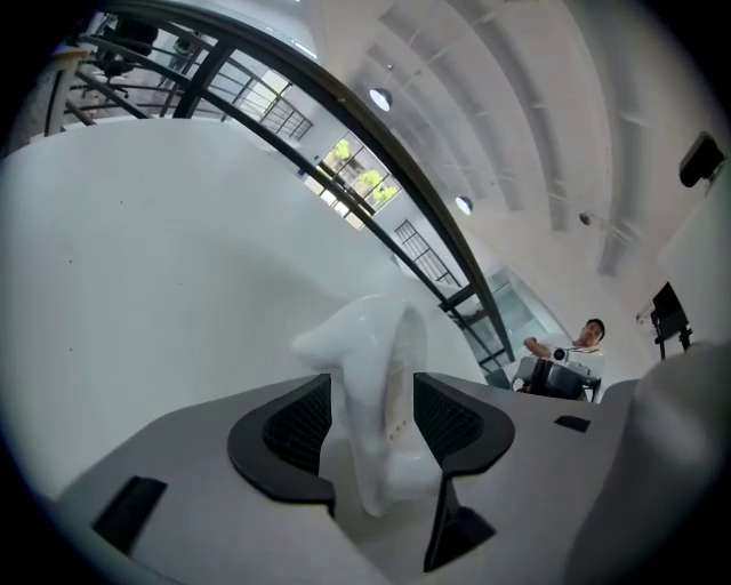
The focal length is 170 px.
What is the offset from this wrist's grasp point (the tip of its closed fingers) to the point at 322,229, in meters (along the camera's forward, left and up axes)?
(0.186, 0.093, 0.169)

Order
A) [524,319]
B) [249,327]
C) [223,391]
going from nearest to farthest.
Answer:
[223,391] → [249,327] → [524,319]

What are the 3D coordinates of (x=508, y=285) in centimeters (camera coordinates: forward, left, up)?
(451.9, -429.2, 25.4)

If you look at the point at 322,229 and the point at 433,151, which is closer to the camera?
the point at 322,229

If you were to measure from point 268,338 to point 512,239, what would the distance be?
207.03 inches

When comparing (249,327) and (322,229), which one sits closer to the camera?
(249,327)

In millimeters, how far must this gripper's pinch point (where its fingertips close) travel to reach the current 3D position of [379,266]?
337

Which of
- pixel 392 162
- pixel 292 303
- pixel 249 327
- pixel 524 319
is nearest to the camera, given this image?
pixel 249 327

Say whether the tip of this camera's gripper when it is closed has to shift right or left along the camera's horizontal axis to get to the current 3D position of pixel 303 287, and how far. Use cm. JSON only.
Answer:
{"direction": "left", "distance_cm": 7.9}

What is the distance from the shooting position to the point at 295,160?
407 mm

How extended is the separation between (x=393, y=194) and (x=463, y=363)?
646.6 centimetres

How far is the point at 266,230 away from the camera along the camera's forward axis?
179mm

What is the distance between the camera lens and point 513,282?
4155mm

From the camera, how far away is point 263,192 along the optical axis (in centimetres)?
21.4

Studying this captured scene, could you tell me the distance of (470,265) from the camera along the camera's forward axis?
27.90 inches

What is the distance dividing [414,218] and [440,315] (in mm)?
6567

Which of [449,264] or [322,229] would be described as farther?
[449,264]

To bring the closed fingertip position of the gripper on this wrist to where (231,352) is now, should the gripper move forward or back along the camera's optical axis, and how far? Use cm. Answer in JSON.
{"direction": "back", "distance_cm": 2.3}

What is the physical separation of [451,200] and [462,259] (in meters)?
6.103

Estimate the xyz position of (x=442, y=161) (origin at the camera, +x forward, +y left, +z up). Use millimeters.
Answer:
(4419, -2272, 4121)

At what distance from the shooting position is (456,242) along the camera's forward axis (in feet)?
2.035

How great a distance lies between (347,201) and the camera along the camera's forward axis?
1.651 feet

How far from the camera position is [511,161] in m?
2.517

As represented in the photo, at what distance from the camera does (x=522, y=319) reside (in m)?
4.008

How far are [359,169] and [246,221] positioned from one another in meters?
6.516

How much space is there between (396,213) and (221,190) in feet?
22.303

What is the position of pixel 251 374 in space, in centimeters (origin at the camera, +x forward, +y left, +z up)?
(9.0, 7.3, -5.0)
